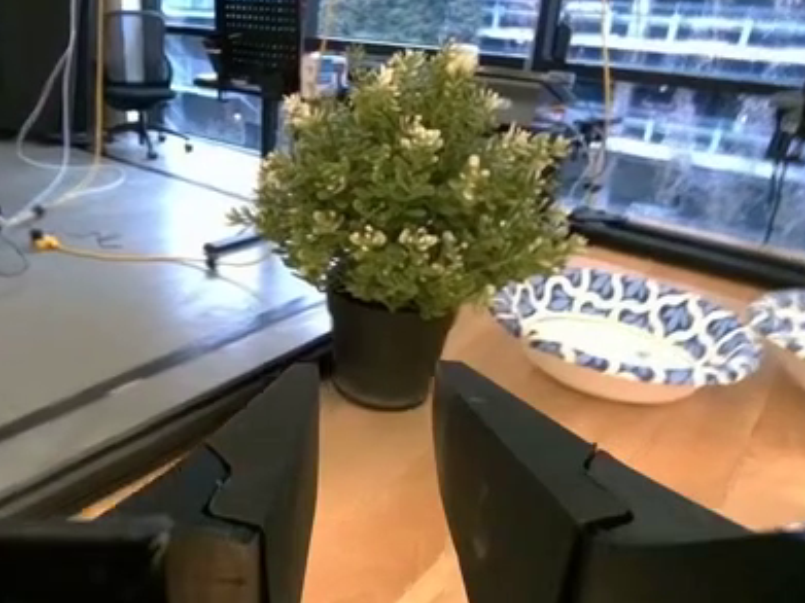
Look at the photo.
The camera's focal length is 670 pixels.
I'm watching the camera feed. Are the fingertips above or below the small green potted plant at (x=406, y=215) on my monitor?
below
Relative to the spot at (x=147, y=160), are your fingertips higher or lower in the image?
lower
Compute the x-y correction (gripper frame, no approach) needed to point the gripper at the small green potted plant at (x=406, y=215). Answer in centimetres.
3.1 to the right, 2.5 down
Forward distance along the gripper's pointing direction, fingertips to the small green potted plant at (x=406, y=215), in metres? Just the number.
0.213
